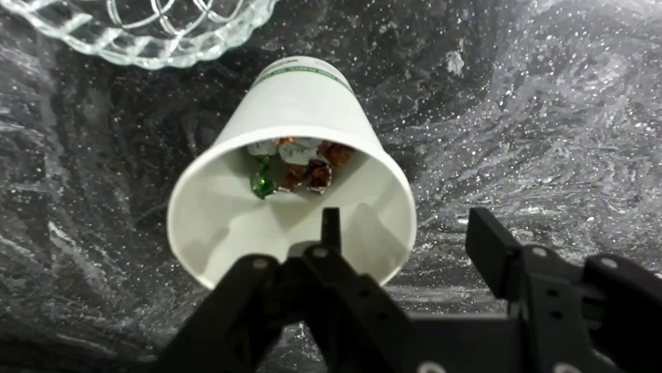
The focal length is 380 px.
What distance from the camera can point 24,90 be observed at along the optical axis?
0.691ft

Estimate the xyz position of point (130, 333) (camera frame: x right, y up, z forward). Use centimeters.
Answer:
(-18.6, -13.4, 34.8)

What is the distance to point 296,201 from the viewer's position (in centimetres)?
21.4

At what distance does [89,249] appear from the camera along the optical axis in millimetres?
284

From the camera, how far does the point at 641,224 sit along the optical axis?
0.994ft

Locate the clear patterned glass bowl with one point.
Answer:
(150, 54)

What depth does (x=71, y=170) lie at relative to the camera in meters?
0.243

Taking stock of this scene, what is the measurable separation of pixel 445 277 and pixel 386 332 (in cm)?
27.0

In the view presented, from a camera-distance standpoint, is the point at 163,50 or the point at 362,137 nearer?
the point at 362,137

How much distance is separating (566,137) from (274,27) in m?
0.198

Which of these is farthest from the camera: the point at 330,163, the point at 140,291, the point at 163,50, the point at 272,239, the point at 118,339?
the point at 118,339

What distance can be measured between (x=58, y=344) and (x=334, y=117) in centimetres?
37.9

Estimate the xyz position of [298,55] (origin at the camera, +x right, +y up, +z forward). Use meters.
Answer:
(-0.020, 0.072, 0.209)

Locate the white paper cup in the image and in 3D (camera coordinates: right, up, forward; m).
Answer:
(305, 103), at (-0.010, 0.030, 0.136)

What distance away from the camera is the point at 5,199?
253mm

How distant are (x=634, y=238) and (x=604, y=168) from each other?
9.1 centimetres

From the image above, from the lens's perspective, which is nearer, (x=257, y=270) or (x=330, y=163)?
(x=257, y=270)

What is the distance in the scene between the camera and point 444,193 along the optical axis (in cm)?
27.4

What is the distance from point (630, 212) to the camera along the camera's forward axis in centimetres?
29.4
